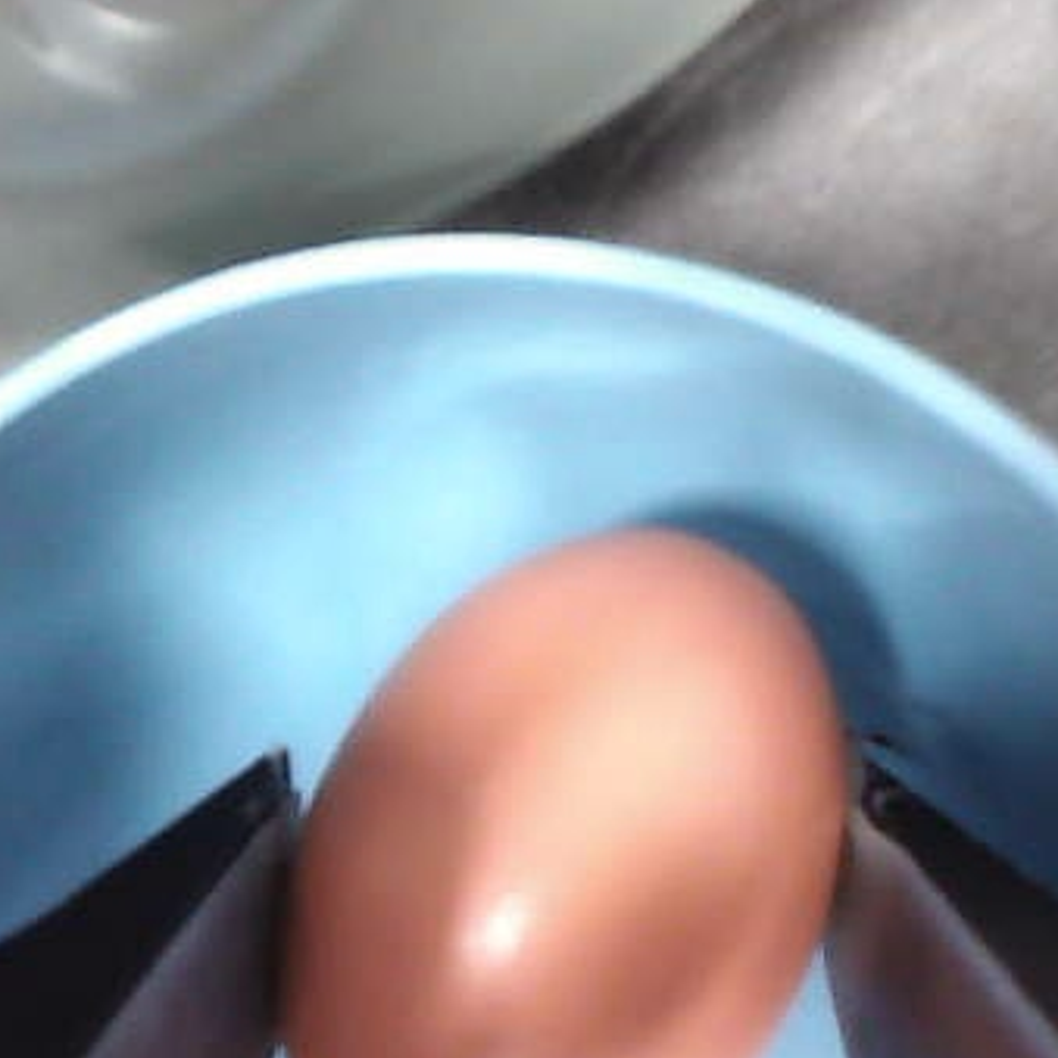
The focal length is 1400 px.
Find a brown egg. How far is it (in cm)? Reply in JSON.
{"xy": [575, 828], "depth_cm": 10.3}
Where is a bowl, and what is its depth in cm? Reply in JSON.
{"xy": [151, 566], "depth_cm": 12.8}
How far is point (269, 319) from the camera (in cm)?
10.5
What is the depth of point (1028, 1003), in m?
0.087
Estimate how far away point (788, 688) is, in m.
0.114
